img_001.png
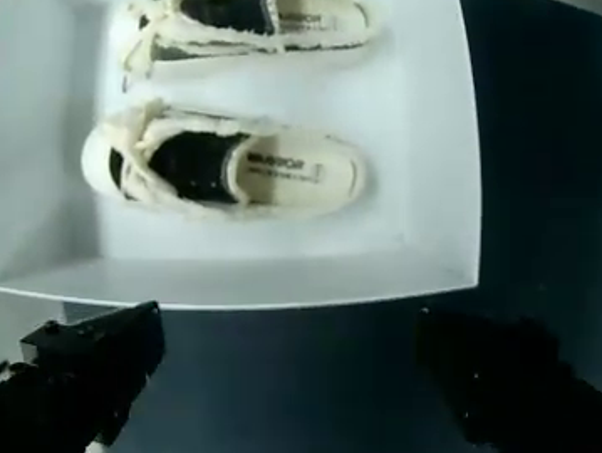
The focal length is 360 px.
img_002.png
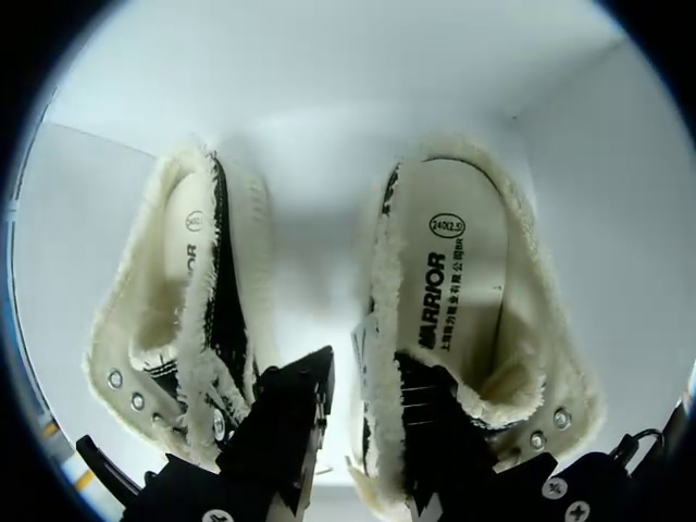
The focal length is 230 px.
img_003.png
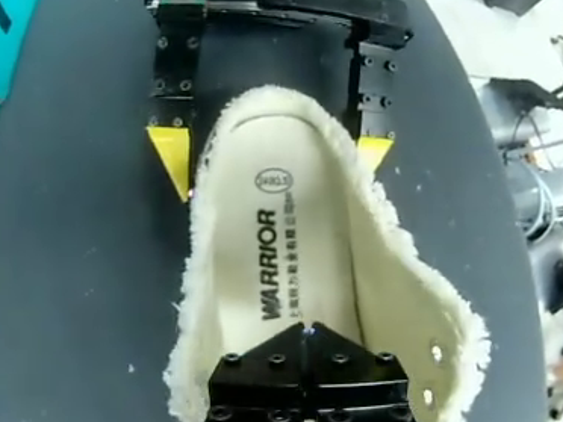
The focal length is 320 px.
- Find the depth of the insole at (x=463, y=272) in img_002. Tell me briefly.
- Maybe 12.0 centimetres.
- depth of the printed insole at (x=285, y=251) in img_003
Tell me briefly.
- I'd say 14.1 centimetres.
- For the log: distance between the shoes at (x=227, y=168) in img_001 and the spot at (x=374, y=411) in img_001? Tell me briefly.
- That's roughly 32.8 centimetres.
